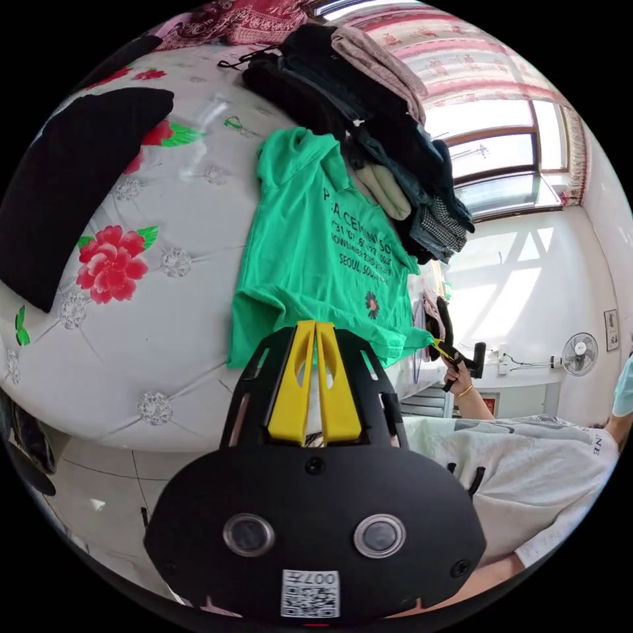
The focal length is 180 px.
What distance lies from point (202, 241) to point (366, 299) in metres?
0.355

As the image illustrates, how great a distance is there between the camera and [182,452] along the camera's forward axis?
0.136 m

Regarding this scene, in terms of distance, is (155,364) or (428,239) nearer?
(155,364)

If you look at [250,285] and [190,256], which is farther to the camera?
[250,285]

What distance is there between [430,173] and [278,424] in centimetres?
77.9

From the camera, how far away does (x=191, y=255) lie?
17.2 cm

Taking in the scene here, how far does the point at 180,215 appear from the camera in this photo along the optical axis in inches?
6.32

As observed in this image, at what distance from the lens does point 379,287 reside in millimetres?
484

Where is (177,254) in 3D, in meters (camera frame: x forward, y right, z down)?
(0.160, -0.155, -0.074)

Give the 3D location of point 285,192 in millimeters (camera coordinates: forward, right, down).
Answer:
(251, -53, -206)

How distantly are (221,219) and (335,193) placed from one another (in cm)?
31.7

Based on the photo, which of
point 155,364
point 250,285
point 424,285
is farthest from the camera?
point 424,285

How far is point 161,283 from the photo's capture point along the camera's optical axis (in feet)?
0.481

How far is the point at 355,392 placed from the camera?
0.075 metres

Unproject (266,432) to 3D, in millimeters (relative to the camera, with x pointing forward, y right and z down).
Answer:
(62, -20, 42)

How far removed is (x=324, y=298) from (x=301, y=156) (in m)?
0.261

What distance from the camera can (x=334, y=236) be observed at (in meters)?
0.365

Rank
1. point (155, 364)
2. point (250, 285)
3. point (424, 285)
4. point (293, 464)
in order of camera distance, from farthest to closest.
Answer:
point (424, 285) → point (250, 285) → point (155, 364) → point (293, 464)

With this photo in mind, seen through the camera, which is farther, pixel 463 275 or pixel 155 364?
pixel 463 275

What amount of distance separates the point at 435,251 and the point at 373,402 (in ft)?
3.131

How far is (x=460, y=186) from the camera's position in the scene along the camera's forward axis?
60.95 inches

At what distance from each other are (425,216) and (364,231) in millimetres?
381

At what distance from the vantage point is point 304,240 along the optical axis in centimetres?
29.4
